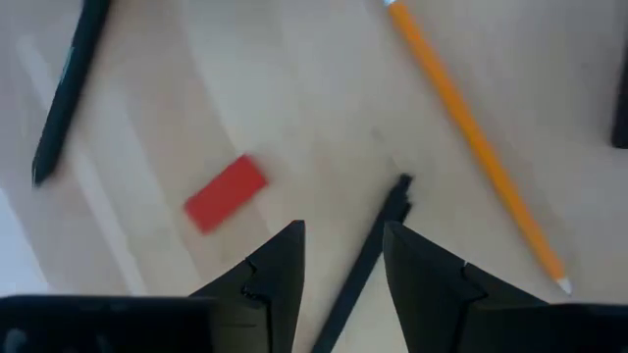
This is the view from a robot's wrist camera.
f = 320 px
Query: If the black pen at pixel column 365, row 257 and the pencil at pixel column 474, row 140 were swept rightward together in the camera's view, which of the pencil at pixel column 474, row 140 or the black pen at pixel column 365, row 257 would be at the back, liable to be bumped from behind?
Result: the black pen
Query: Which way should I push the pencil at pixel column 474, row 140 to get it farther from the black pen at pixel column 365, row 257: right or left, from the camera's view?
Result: right
